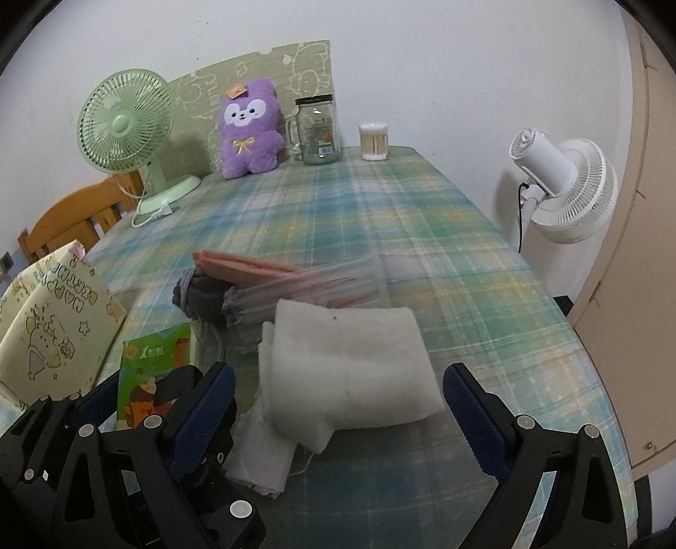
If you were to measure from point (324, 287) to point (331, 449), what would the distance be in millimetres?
94

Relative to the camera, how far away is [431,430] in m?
0.117

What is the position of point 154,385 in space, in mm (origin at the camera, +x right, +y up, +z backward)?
(-92, -54, -102)

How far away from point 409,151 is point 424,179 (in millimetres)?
193

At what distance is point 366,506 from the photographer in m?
0.090

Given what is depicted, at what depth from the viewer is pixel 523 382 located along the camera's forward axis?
0.412ft

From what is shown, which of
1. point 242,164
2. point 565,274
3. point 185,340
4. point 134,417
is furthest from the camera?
point 565,274

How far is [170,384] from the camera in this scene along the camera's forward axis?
0.104 metres

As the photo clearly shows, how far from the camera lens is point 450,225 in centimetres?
26.8

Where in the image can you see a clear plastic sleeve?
(306, 283)

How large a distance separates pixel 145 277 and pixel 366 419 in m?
0.297

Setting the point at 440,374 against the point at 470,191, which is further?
the point at 470,191

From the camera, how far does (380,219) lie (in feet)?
0.951

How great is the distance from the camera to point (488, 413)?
0.224 feet

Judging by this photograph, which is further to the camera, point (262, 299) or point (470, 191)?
point (470, 191)

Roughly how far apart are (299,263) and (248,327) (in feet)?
0.306

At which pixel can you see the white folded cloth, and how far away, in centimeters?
(345,365), 11.7 centimeters

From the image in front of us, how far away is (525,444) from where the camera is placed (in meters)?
0.050

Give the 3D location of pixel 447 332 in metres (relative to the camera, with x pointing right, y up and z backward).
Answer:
(0.073, -0.038, -0.165)
